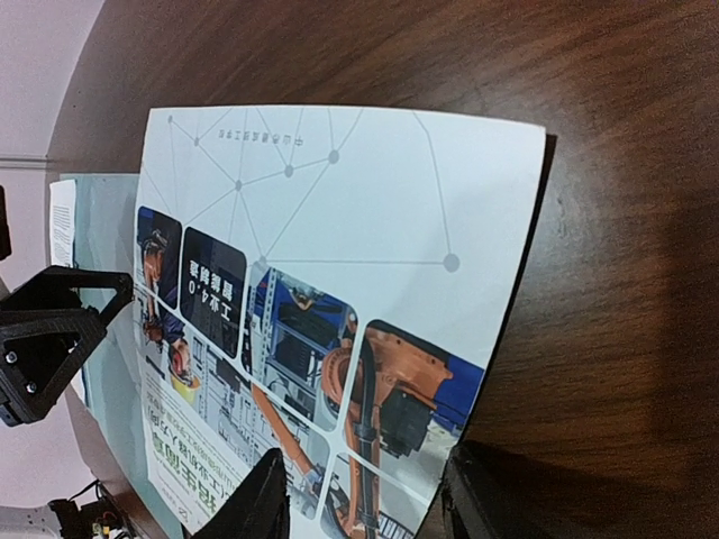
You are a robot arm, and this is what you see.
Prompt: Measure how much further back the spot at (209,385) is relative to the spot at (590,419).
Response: 9.4 cm

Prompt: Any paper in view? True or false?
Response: true

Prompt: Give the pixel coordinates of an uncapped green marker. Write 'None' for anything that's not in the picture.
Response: None

